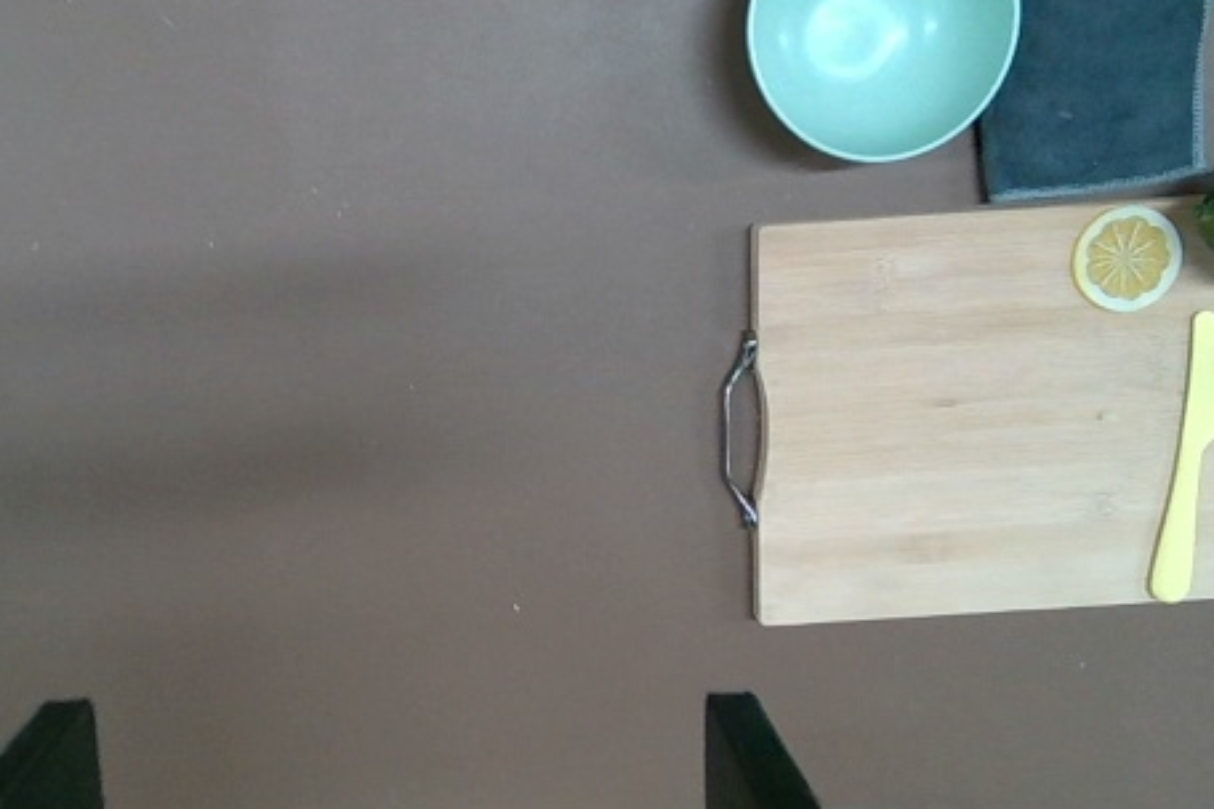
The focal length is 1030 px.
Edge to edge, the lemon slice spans 6 cm.
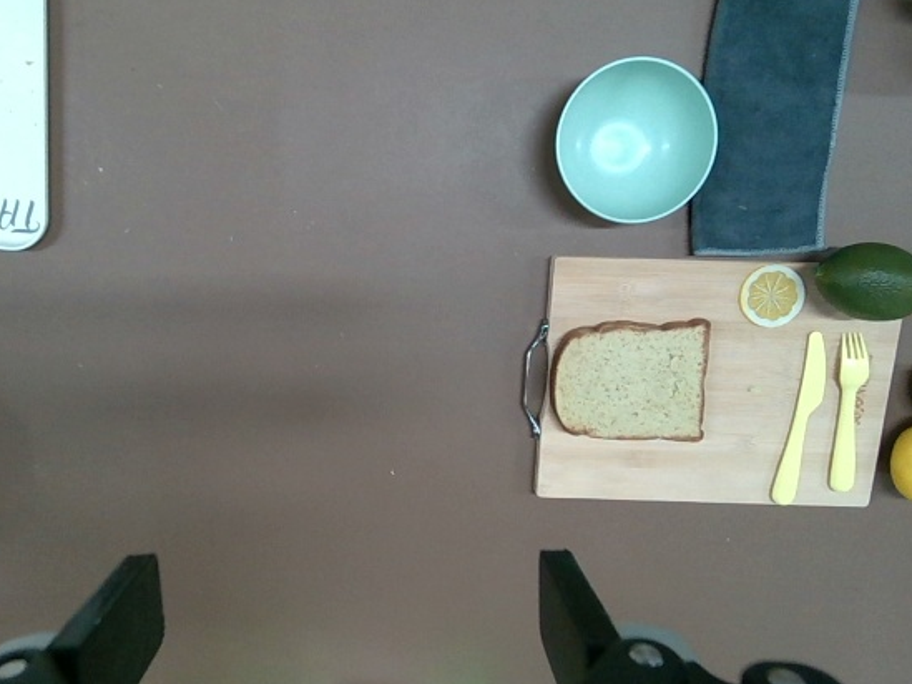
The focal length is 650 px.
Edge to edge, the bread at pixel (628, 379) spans 15 cm.
